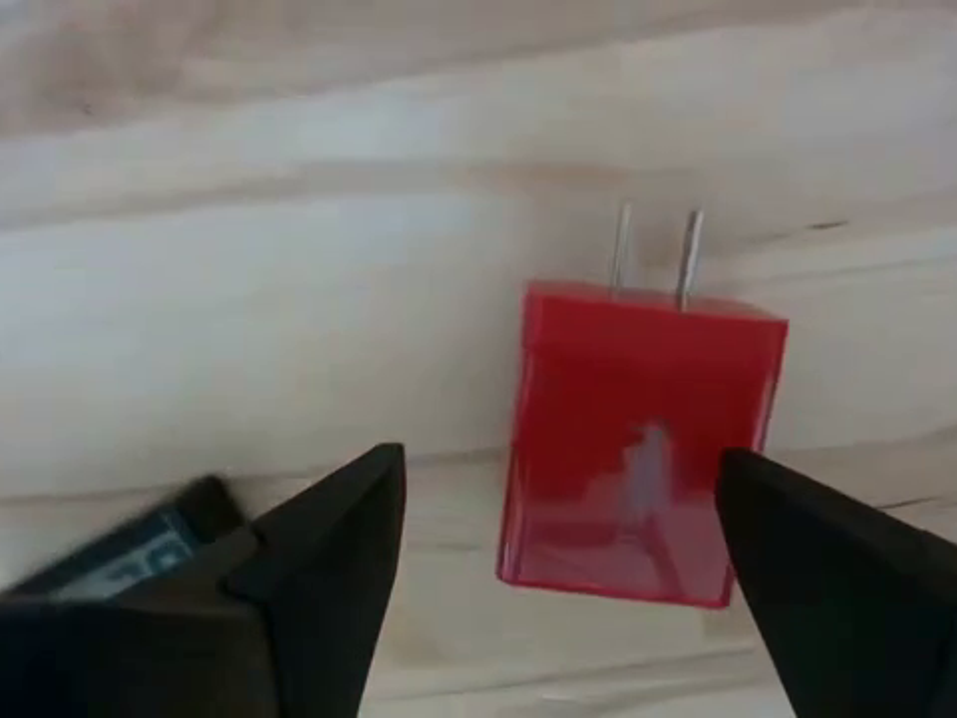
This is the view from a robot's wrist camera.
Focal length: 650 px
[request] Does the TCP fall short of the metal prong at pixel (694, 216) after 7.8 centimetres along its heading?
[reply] no
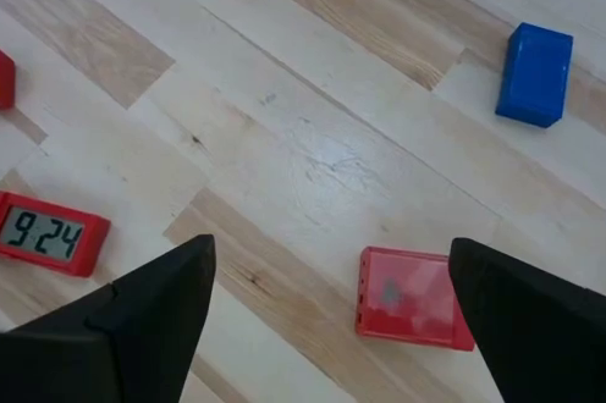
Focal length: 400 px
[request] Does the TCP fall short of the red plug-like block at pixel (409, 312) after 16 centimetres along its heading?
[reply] no
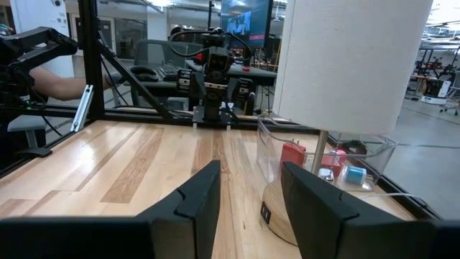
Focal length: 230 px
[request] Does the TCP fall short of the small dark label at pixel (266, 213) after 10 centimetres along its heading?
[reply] yes
